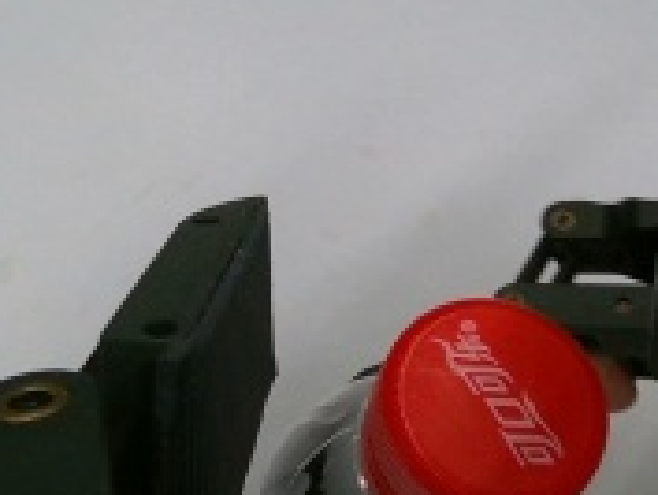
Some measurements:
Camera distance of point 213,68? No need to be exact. Approx. 14 inches.
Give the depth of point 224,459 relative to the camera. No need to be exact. Approx. 4 inches.
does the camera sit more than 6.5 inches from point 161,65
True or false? True.
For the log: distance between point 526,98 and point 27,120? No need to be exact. Approx. 9 inches.
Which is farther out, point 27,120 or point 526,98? Point 526,98.
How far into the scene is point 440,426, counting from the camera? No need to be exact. Approx. 4 inches.
